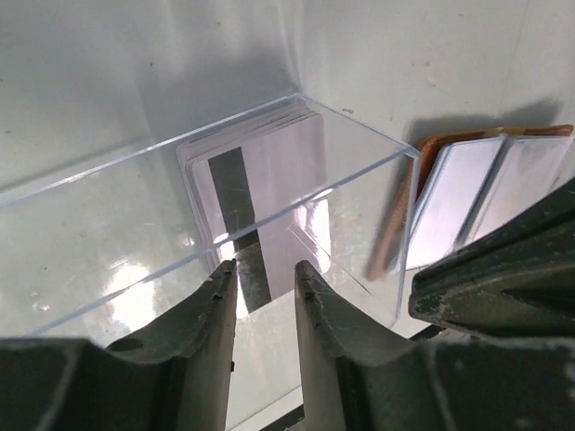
deeper of point [346, 311] and point [554, 93] ... point [554, 93]
measured depth of point [358, 236] ... 24.2 cm
closer to camera (point [38, 137] vs point [379, 84]) ... point [38, 137]
point [379, 84] distance from point [38, 137] ... 14.3 cm
point [262, 124] distance from lens ... 16.2 cm
measured depth of point [195, 148] ... 15.3 cm
